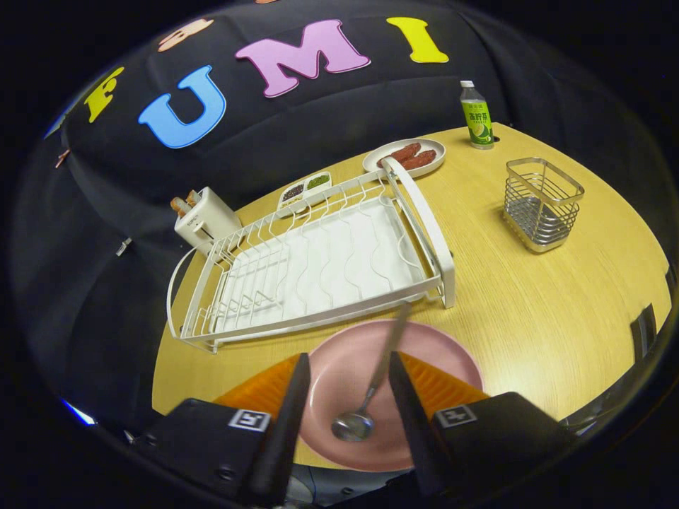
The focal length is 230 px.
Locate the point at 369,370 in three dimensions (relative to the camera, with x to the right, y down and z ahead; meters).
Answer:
(0.030, 0.140, 0.213)

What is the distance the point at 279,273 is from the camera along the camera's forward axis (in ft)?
1.311

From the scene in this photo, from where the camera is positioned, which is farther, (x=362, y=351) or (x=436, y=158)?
(x=436, y=158)

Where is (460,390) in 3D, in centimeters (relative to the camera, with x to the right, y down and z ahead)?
(5.6, 7.3, 7.9)

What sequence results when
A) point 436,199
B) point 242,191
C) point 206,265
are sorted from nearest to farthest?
1. point 436,199
2. point 206,265
3. point 242,191

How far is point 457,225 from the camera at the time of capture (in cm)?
30.2

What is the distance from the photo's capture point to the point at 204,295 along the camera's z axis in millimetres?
481

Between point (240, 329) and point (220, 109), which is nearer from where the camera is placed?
point (240, 329)

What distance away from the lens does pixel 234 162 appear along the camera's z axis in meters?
0.646

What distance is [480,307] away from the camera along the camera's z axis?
209mm

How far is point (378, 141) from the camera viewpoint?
0.648 m

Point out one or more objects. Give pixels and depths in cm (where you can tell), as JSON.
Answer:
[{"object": "green-labelled bottle", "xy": [477, 116], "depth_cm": 34.1}, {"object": "white toaster", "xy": [206, 219], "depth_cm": 47.1}, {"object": "white dish rack", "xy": [315, 268], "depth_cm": 36.4}, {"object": "metal spoon", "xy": [369, 388], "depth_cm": 19.8}, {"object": "wire basket", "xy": [542, 205]}, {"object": "small two-part dish", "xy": [306, 187], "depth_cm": 58.3}]

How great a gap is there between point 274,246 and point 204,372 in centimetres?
32.4

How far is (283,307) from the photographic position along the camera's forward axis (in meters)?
0.338

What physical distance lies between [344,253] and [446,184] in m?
0.240

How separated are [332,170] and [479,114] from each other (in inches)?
17.24

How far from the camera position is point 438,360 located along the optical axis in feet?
0.610

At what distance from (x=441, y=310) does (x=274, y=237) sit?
0.367 metres
